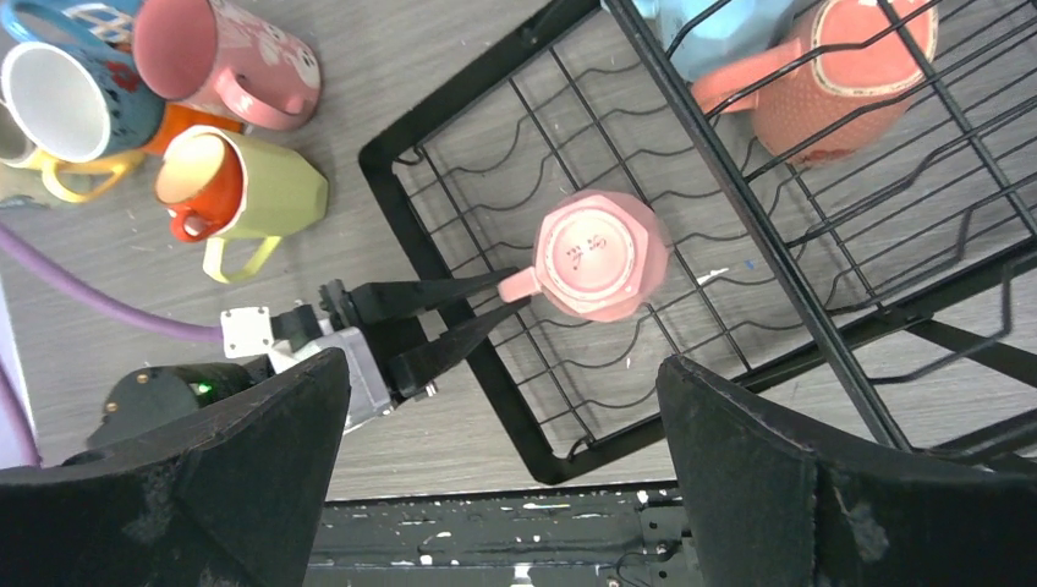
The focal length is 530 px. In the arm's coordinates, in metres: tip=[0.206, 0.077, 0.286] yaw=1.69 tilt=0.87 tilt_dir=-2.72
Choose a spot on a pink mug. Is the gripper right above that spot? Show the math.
Pink mug: pixel (596, 272)
Where the gripper would land: (598, 316)
Gap right in the image ≈ 0.001 m
Gap up in the image ≈ 0.025 m
Image right, in the arm's axes = (cos(yaw), sin(yaw)) = (cos(1.69), sin(1.69)) = (-0.119, 0.993)
Image up, in the arm's axes = (-sin(yaw), cos(yaw)) = (-0.993, -0.119)
Move = gap right · image right + gap up · image up = 0.001 · (-0.119, 0.993) + 0.025 · (-0.993, -0.119) = (-0.025, -0.002) m
Goal = tip + move = (0.206, 0.077) + (-0.025, -0.002) = (0.181, 0.075) m
Length of the move = √((-0.025)² + (-0.002)²) = 0.025 m
Lined up (within 0.02 m)? 0.025 ≥ 0.02, so no
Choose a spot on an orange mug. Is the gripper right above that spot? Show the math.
Orange mug: pixel (199, 182)
Where the gripper would land: (598, 316)
Gap right in the image ≈ -0.288 m
Gap up in the image ≈ 0.091 m
Image right, in the arm's axes = (cos(yaw), sin(yaw)) = (cos(1.69), sin(1.69)) = (-0.119, 0.993)
Image up, in the arm's axes = (-sin(yaw), cos(yaw)) = (-0.993, -0.119)
Move = gap right · image right + gap up · image up = -0.288 · (-0.119, 0.993) + 0.091 · (-0.993, -0.119) = (-0.056, -0.297) m
Goal = tip + move = (0.206, 0.077) + (-0.056, -0.297) = (0.150, -0.220) m
Length of the move = √((-0.056)² + (-0.297)²) = 0.302 m
Lined up (within 0.02 m)? 0.302 ≥ 0.02, so no
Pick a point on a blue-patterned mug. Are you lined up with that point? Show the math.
Blue-patterned mug: pixel (84, 107)
Where the gripper would land: (598, 316)
Gap right in the image ≈ -0.390 m
Gap up in the image ≈ 0.153 m
Image right, in the arm's axes = (cos(yaw), sin(yaw)) = (cos(1.69), sin(1.69)) = (-0.119, 0.993)
Image up, in the arm's axes = (-sin(yaw), cos(yaw)) = (-0.993, -0.119)
Move = gap right · image right + gap up · image up = -0.390 · (-0.119, 0.993) + 0.153 · (-0.993, -0.119) = (-0.106, -0.405) m
Goal = tip + move = (0.206, 0.077) + (-0.106, -0.405) = (0.100, -0.328) m
Length of the move = √((-0.106)² + (-0.405)²) = 0.419 m
Lined up (within 0.02 m)? 0.419 ≥ 0.02, so no
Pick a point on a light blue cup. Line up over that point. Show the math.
Light blue cup: pixel (740, 31)
Where the gripper would land: (598, 316)
Gap right in the image ≈ 0.072 m
Gap up in the image ≈ 0.150 m
Image right, in the arm's axes = (cos(yaw), sin(yaw)) = (cos(1.69), sin(1.69)) = (-0.119, 0.993)
Image up, in the arm's axes = (-sin(yaw), cos(yaw)) = (-0.993, -0.119)
Move = gap right · image right + gap up · image up = 0.072 · (-0.119, 0.993) + 0.150 · (-0.993, -0.119) = (-0.158, 0.054) m
Goal = tip + move = (0.206, 0.077) + (-0.158, 0.054) = (0.048, 0.131) m
Length of the move = √((-0.158)² + 0.054²) = 0.167 m
Lined up before the move (within 0.02 m)? 0.167 ≥ 0.02, so no
